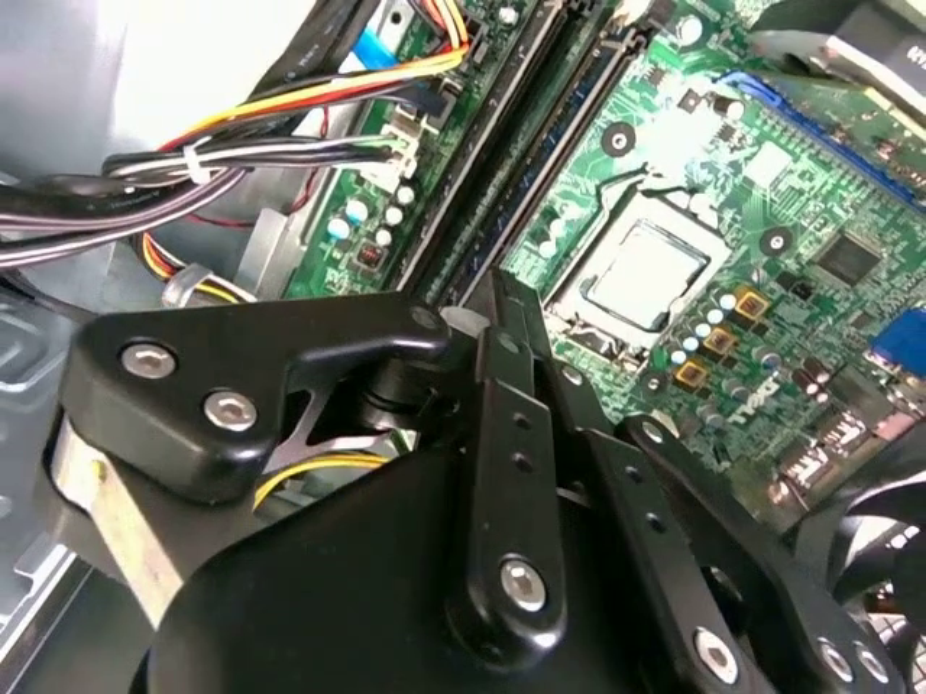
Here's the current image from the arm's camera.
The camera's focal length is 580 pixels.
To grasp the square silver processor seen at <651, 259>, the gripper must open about 4.7 cm.
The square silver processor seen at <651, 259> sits 21.6 cm from the camera.
